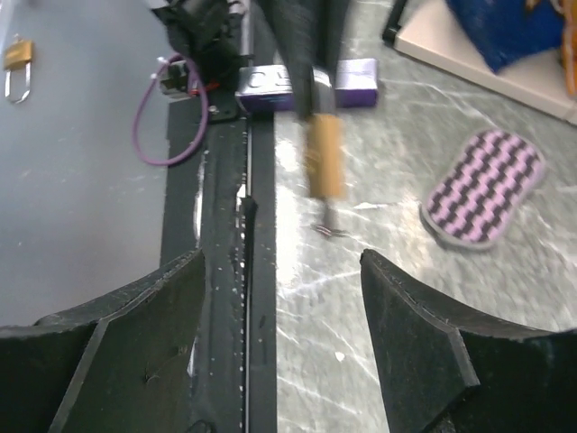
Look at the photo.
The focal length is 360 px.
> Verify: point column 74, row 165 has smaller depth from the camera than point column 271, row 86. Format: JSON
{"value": false}
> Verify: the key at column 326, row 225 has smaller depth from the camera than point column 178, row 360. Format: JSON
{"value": false}
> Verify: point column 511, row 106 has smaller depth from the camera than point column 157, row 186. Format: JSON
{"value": true}
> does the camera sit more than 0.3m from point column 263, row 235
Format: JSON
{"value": true}
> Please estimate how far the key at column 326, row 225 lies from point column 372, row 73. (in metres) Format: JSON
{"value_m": 0.20}
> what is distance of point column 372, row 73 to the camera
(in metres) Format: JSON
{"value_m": 0.45}
